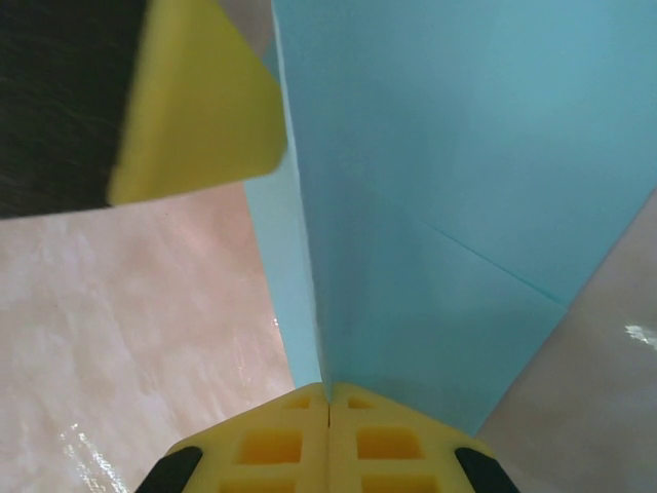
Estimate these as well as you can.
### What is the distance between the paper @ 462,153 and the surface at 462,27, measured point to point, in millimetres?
Roughly 27 millimetres.

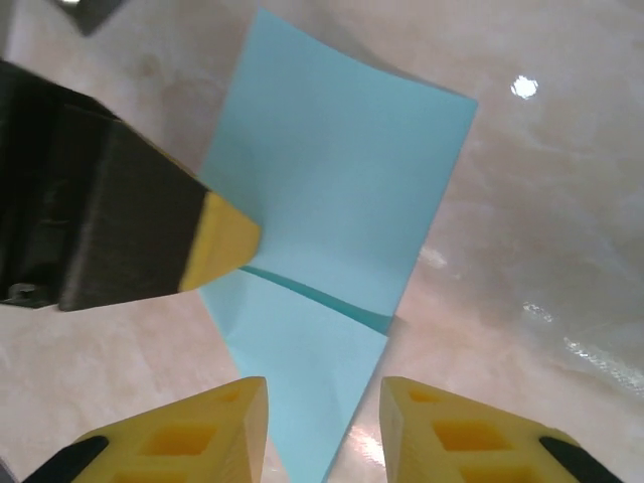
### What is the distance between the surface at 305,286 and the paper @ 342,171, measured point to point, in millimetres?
Roughly 54 millimetres.

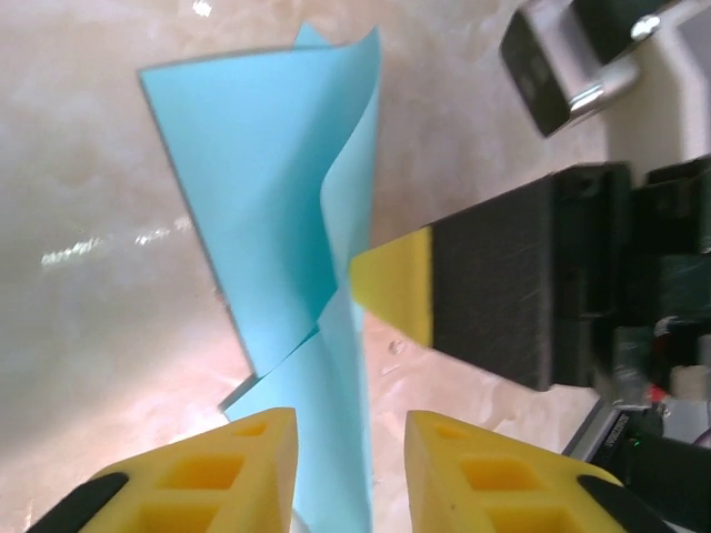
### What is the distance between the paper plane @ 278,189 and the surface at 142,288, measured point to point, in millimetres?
Roughly 55 millimetres.

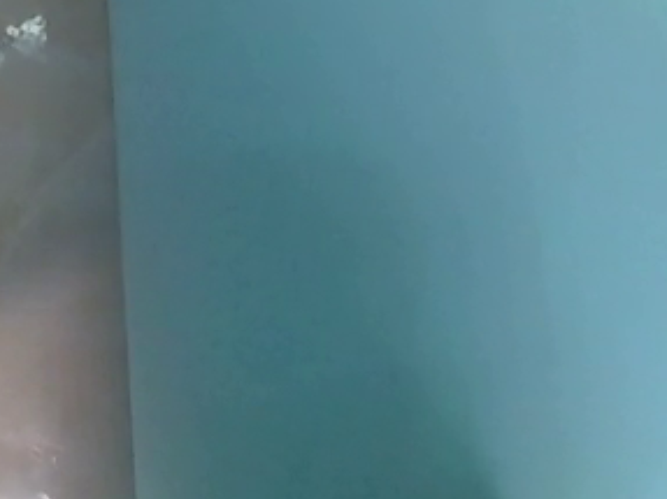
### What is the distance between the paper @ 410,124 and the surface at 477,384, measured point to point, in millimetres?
Roughly 35 millimetres.

